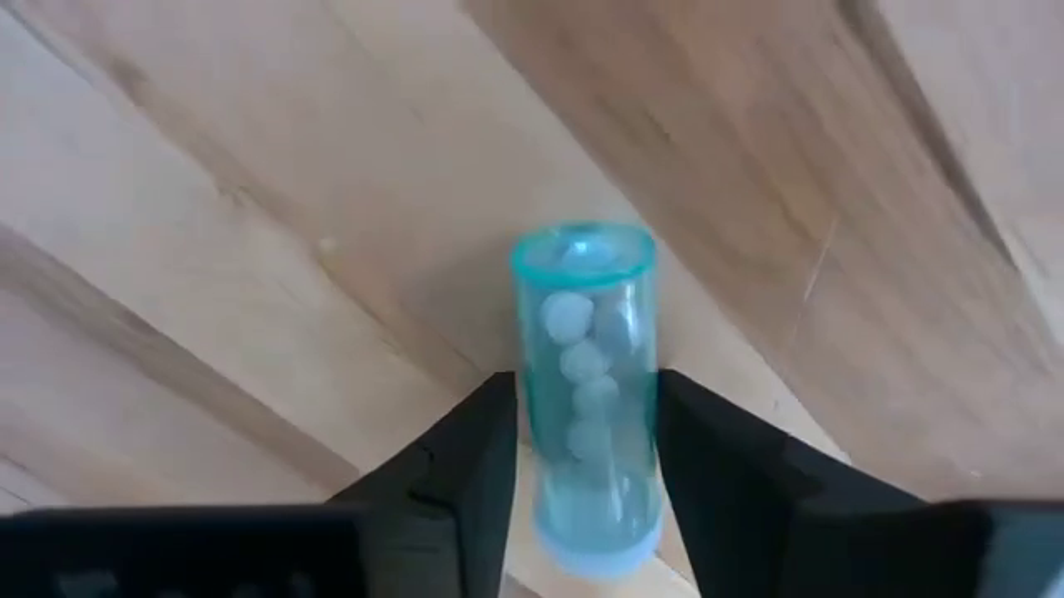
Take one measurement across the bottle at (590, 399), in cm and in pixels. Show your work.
Real span: about 2.4 cm
Edges: (525, 401), (653, 398)
Apparent span = sqrt((653 - 525)^2 + (401 - 398)^2) = 128 px
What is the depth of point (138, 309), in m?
0.105
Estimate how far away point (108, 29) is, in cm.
8.0
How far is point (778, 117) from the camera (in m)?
0.083
